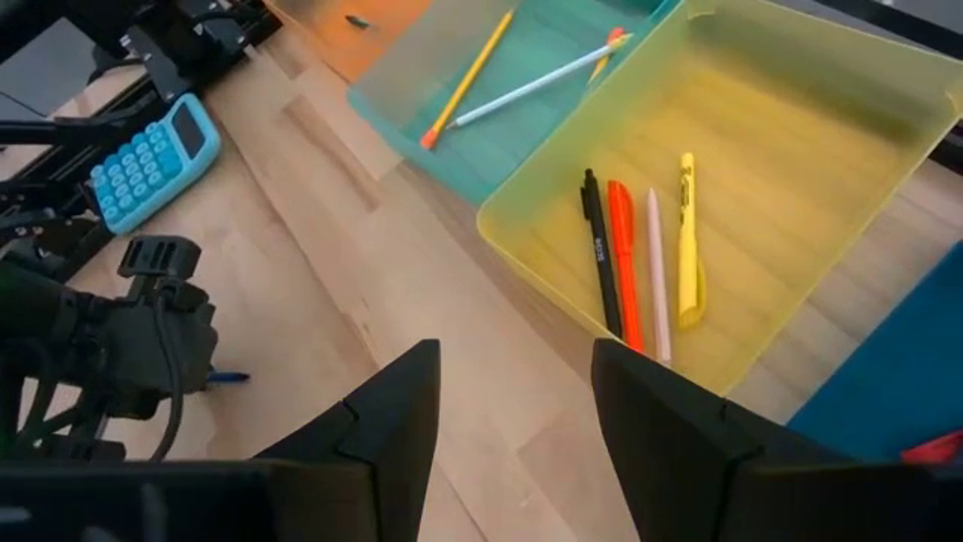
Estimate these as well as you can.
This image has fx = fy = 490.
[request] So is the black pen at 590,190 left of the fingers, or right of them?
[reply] right
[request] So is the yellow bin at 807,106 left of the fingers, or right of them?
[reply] right
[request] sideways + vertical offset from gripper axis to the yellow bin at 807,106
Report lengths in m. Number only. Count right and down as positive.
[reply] 0.237, -0.045
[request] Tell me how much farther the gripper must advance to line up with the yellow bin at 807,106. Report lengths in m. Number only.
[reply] 0.293
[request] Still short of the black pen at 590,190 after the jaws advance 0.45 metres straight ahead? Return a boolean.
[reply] False
